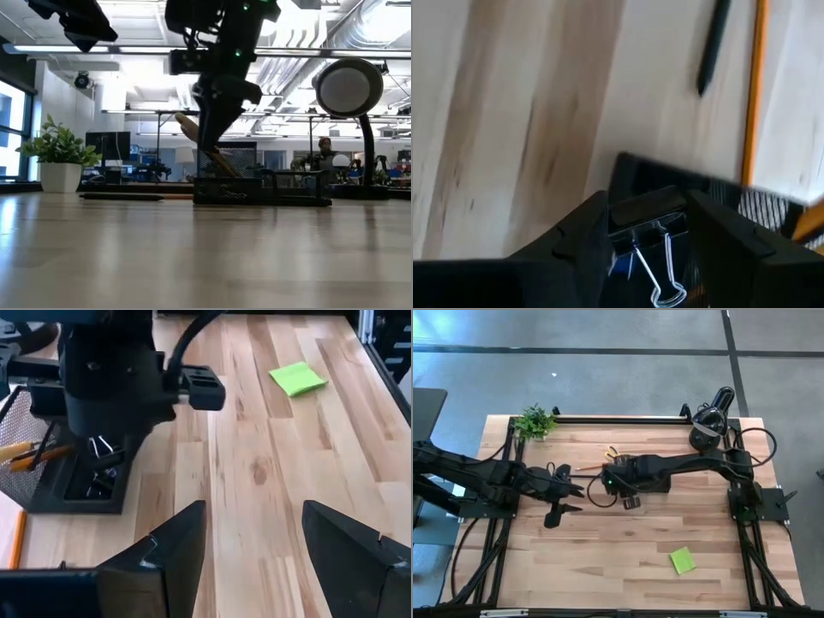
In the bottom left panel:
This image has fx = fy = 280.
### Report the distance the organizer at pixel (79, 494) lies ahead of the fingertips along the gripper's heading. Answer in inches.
About 7.8 in along the axis.

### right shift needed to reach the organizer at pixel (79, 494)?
no

